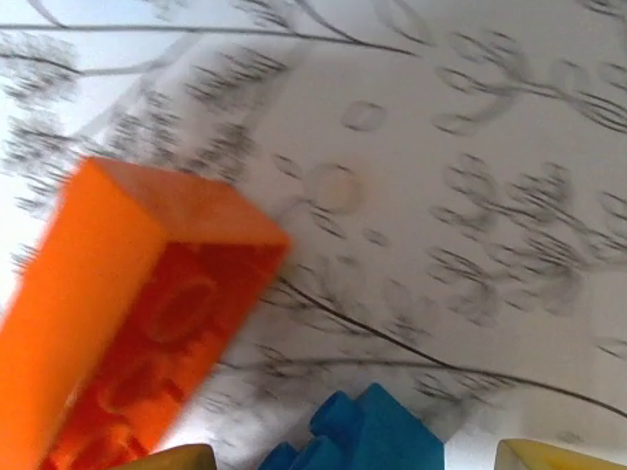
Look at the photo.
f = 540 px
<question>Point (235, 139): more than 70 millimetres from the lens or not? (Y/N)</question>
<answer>Y</answer>
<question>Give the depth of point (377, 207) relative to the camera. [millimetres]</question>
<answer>97 millimetres</answer>
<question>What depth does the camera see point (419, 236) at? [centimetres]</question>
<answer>9.6 centimetres</answer>
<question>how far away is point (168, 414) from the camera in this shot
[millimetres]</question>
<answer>102 millimetres</answer>
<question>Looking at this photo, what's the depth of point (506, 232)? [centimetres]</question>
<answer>9.3 centimetres</answer>
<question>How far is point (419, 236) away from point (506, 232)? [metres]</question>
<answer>0.015 metres</answer>
